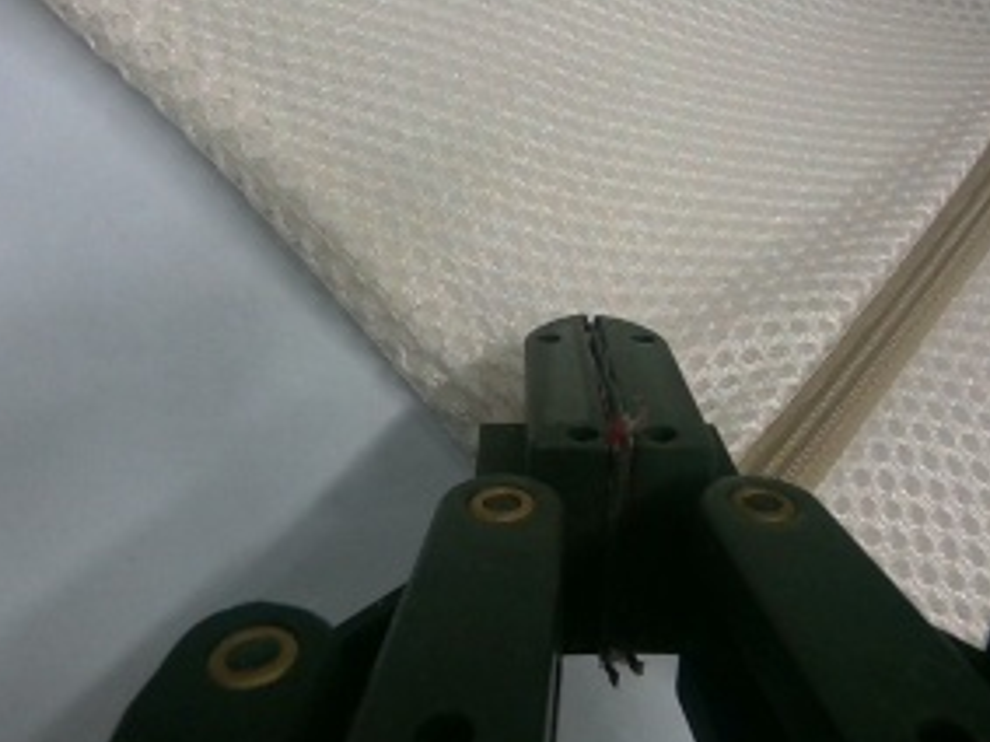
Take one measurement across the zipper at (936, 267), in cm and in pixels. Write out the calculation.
True size ≈ 1.0 cm
Edge pixels: (913, 249), (960, 285)
Size in pixels = √((960 - 913)² + (285 - 249)²) = 59 px
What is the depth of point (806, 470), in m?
0.106
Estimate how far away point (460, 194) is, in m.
0.119
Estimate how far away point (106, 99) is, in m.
0.113
